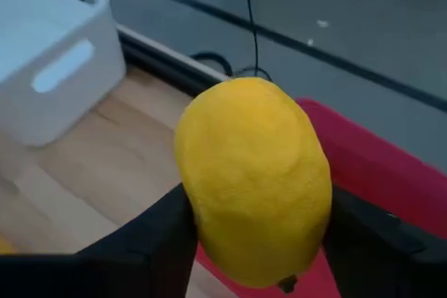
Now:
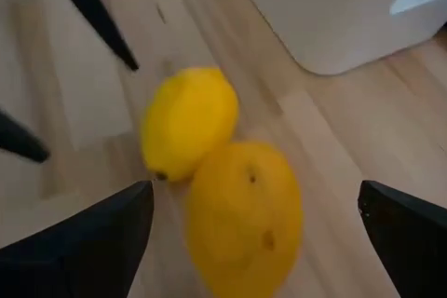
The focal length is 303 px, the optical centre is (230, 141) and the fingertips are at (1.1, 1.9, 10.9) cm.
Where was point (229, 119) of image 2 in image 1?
out of view
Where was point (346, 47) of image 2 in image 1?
[38, 122]
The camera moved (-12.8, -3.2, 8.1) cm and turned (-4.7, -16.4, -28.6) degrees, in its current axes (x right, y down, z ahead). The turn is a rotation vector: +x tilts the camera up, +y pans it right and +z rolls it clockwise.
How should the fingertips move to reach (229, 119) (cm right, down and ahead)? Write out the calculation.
Match in image 1: out of view, so can't triangulate
Estimated depth ≈ 16.6 cm
Right of the camera = (x − centre x) × depth ÷ focal length = (229 − 230) × 16.6 ÷ 303 = -0.1 cm
Down from the camera = (y − centre y) × depth ÷ focal length = (119 − 141) × 16.6 ÷ 303 = -1.2 cm
From the fingertips = (right, down, depth) − fingertips = (-0.1, -1.2, 16.6) − (1.1, 1.9, 10.9) = (-1.2, -3.1, 5.7) cm
Is that point where the fingertips would close? no
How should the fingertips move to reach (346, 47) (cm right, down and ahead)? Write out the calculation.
Match in image 1: (38, 122)
Lens distortion: small
Without the rotation = (38, 122) rotated by (4.7, 16.4, 28.6) degrees = (172, 40)
Shift in x = 172 − 346 = -174 px
Pixels from centre = 172 − 230 = -58 px
Depth = (focal length × move right − pixels from centre × move ahead) ÷ shift = (303 × (-12.8) − (-58) × 8.1) ÷ (-174) = (-3878.4 − (-469.8)) ÷ (-174) = -3408.6 ÷ (-174) = 19.6 cm
Right of the camera = (x − centre x) × depth ÷ focal length = (346 − 230) × 19.6 ÷ 303 = 7.5 cm
Down from the camera = (y − centre y) × depth ÷ focal length = (47 − 141) × 19.6 ÷ 303 = -6.1 cm
From the fingertips = (right, down, depth) − fingertips = (7.5, -6.1, 19.6) − (1.1, 1.9, 10.9) = (6.4, -8.0, 8.7) cm
Is that point where the fingertips would close? no
